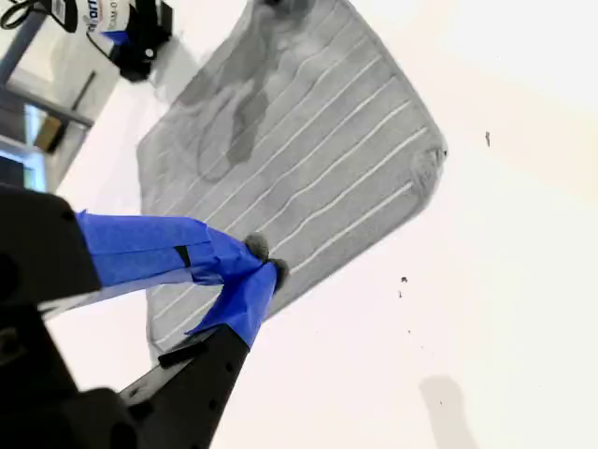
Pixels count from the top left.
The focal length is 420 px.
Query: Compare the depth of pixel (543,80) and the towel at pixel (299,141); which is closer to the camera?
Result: Pixel (543,80) is in front.
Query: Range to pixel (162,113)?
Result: 51.7 cm from the camera.
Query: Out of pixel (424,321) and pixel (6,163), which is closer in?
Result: The closer one is pixel (424,321).
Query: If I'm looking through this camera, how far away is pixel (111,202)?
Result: Pixel (111,202) sits about 54.7 cm away.
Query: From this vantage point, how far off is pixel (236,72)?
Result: Its depth is about 41.5 cm.
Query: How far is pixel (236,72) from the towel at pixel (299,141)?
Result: About 14.5 cm apart.
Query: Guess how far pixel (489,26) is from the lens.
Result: I'd say 23.1 cm.
